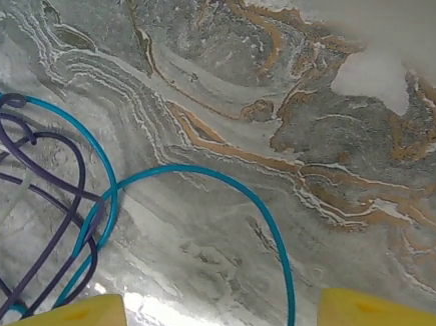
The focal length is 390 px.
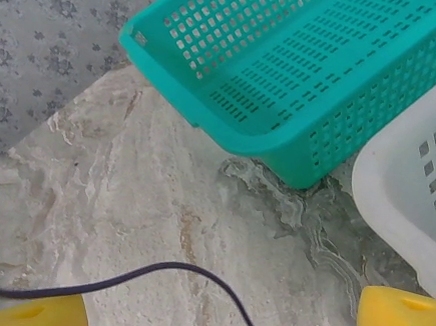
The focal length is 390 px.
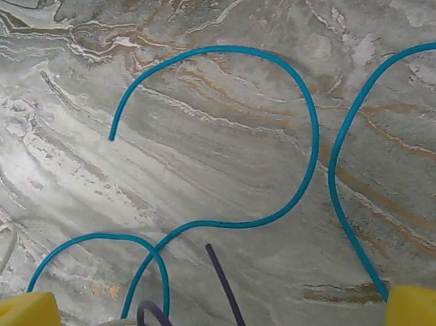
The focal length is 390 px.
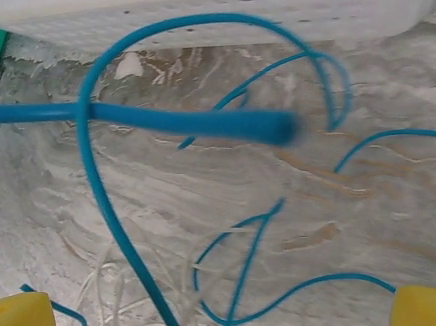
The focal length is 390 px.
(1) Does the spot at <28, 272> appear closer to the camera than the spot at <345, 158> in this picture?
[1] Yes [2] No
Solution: 2
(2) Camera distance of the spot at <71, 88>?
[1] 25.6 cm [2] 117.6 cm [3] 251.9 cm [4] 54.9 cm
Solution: 1
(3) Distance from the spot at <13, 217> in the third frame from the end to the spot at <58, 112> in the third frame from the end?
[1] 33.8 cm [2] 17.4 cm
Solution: 2
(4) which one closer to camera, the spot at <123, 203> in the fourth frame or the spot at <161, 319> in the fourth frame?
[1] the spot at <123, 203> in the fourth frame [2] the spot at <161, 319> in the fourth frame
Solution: 2
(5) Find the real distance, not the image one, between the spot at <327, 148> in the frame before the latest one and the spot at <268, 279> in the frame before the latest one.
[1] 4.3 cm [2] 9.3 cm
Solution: 1
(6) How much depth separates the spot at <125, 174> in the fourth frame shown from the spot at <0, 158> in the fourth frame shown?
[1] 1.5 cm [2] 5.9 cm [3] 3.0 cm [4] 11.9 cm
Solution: 2
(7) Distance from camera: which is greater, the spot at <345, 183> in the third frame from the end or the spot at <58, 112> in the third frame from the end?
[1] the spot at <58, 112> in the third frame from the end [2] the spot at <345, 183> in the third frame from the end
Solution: 1
